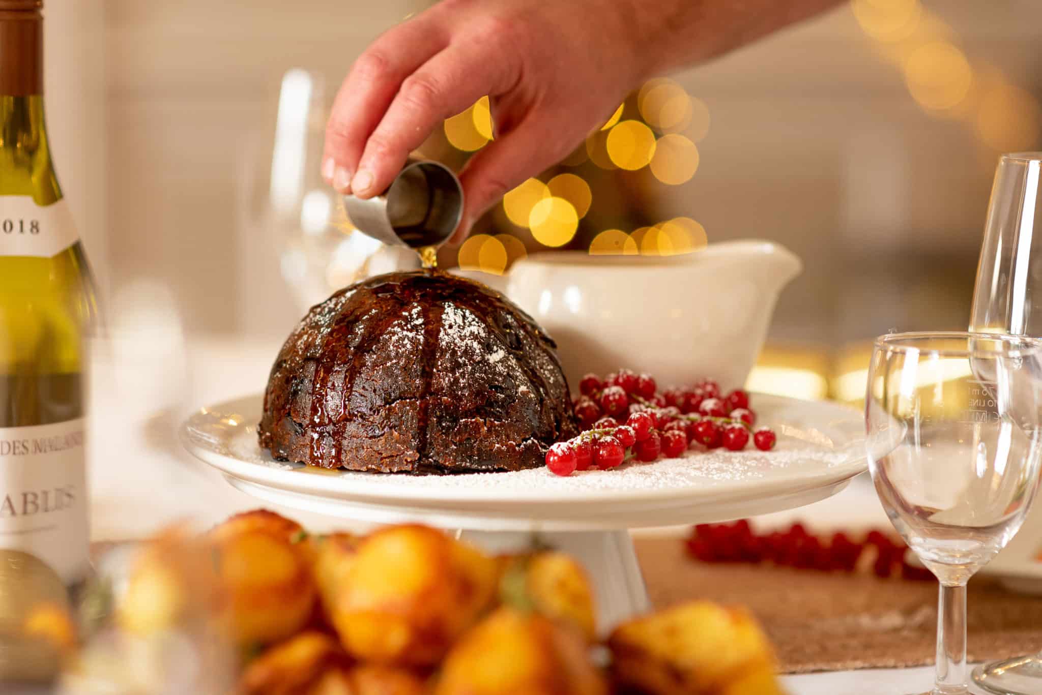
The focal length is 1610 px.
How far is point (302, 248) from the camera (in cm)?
99.9
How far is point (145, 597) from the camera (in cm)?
44.5
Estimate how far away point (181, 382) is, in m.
0.52
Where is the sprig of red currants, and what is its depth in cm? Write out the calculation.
Pixel: (804, 550)
Endpoints: (685, 540), (928, 571)
Apparent size = √((928 - 685)² + (571 - 540)²) = 245 px
Real size ≈ 13.0 cm
Depth = focal length · real size / apparent size = 1610 · 13.0 / 245 = 85.4 cm
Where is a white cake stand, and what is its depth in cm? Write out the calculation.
Pixel: (556, 499)
Endpoints: (186, 447), (864, 468)
Apparent size = √((864 - 186)² + (468 - 447)²) = 678 px
Real size ≈ 26.6 cm
Depth = focal length · real size / apparent size = 1610 · 26.6 / 678 = 63.2 cm
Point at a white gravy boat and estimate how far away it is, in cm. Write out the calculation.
Pixel: (655, 309)
Endpoints: (464, 272), (773, 309)
Apparent size = √((773 - 464)² + (309 - 272)²) = 311 px
Real size ≈ 16.9 cm
Depth = focal length · real size / apparent size = 1610 · 16.9 / 311 = 87.5 cm
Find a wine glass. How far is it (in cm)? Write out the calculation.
Pixel: (303, 201)
Endpoints: (283, 76), (333, 291)
Apparent size = √((333 - 283)² + (291 - 76)²) = 221 px
Real size ≈ 13.8 cm
Depth = focal length · real size / apparent size = 1610 · 13.8 / 221 = 100.5 cm
